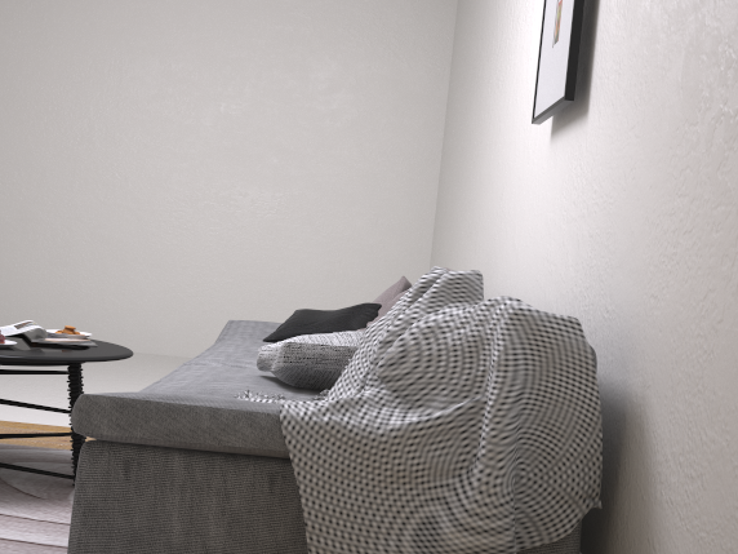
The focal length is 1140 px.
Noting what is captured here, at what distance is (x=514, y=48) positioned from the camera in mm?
4988

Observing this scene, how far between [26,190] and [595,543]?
6.81m

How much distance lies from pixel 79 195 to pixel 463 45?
3.10m

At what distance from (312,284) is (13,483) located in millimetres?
5021

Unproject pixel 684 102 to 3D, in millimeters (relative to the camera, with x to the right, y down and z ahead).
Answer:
(630, -348, 2253)

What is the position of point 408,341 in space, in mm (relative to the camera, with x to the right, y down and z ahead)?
(87, 141, 2511)

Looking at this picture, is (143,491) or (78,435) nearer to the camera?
(143,491)

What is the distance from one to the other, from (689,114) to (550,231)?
1.43m

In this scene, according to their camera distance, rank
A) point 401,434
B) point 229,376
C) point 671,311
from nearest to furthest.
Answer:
point 671,311
point 401,434
point 229,376

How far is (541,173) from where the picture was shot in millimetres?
3918

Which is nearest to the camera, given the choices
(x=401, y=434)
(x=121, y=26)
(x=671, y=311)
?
(x=671, y=311)

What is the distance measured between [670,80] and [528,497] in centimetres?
93

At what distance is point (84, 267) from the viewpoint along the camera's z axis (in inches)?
338

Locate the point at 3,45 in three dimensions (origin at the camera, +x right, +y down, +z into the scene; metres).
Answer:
(-2.72, -1.72, 8.56)

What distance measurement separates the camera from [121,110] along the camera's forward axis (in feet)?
28.2

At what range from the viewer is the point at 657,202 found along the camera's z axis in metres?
2.38

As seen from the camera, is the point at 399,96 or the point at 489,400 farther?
the point at 399,96

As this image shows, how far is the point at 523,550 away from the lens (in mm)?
2423

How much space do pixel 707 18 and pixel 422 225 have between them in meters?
6.49

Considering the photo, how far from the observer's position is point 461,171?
6.89m

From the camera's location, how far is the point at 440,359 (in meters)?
2.46

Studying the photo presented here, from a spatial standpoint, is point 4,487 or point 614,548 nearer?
point 614,548

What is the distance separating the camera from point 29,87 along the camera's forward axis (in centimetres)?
856
